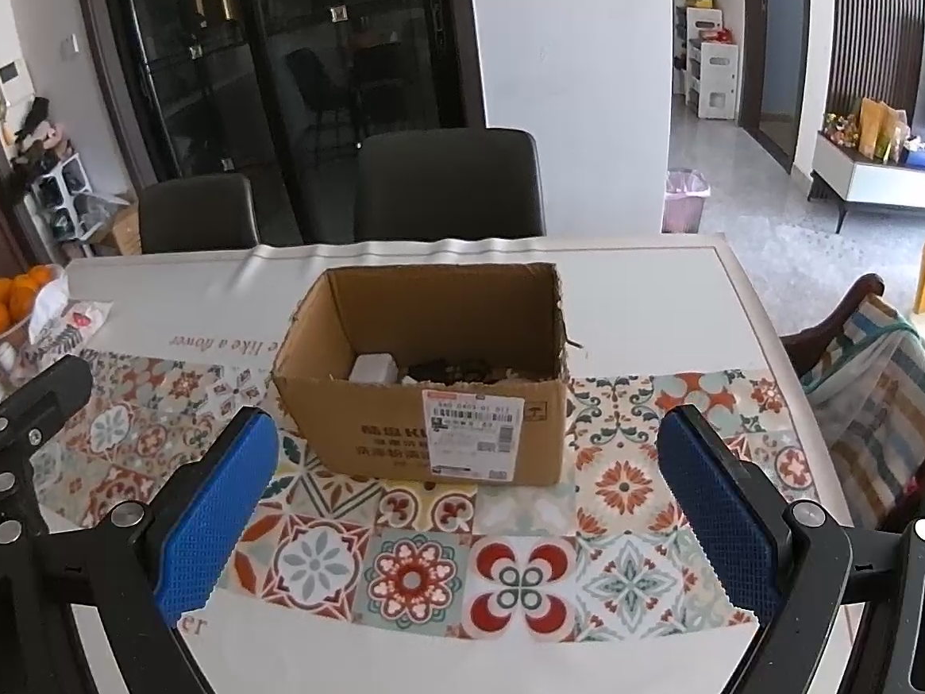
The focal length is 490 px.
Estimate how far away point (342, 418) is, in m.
0.383
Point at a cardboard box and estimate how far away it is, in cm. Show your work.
Pixel: (497, 314)
Edges: (420, 265), (420, 480)
Apparent span = 480 - 265 = 215 px
Actual span ≈ 20.3 cm
Distance from the camera = focal length · actual span / apparent span = 490 · 20.3 / 215 = 46.3 cm
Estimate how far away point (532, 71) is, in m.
1.396
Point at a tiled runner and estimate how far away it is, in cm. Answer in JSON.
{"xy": [594, 557], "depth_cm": 35.6}
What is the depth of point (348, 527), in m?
0.403
